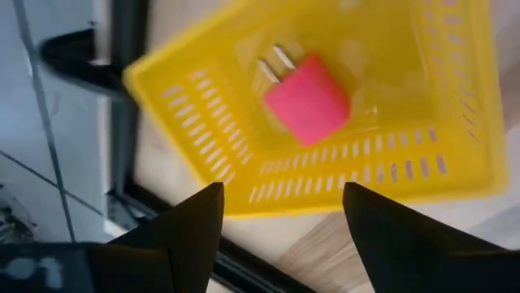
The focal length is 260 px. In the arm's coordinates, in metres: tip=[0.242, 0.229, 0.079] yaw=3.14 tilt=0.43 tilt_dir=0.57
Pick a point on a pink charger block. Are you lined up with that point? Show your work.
Pink charger block: pixel (307, 101)
Spot straight below the gripper: (317, 126)
Offset right in the picture ≈ -0.007 m
Offset up in the picture ≈ 0.014 m
Picture right, in the arm's axes = (cos(yaw), sin(yaw)) = (cos(3.14), sin(3.14)) = (-1.000, 0.002)
Picture up, in the arm's axes = (-sin(yaw), cos(yaw)) = (-0.002, -1.000)
Move = offset right × picture right + offset up × picture up = -0.007 × (-1.000, 0.002) + 0.014 × (-0.002, -1.000) = (0.007, -0.014) m
New position = tip + move = (0.242, 0.229) + (0.007, -0.014) = (0.249, 0.215) m
Length of the move = √(0.007² + (-0.014)²) = 0.016 m
Lined up (within 0.02 m)? 0.016 < 0.02, so yes
